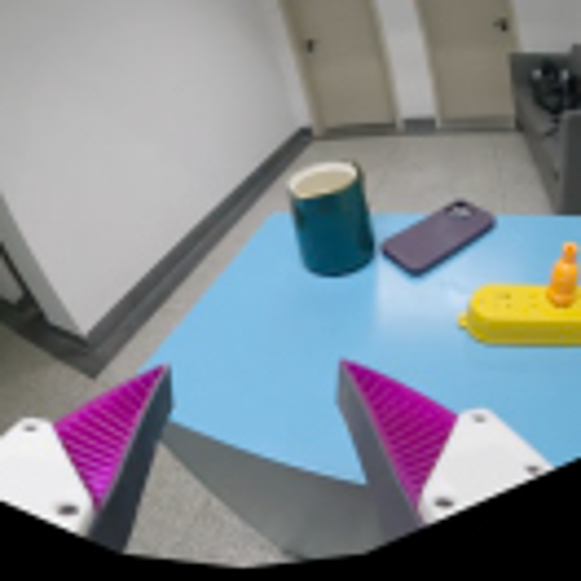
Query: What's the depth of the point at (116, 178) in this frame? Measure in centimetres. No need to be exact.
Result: ~186 cm
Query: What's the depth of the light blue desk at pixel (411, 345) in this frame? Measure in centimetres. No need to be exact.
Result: ~37 cm
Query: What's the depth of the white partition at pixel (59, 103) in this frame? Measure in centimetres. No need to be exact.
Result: ~145 cm
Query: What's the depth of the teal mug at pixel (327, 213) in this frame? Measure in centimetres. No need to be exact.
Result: ~43 cm
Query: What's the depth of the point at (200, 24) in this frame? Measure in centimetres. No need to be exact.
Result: ~225 cm
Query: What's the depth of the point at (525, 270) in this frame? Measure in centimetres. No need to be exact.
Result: ~40 cm
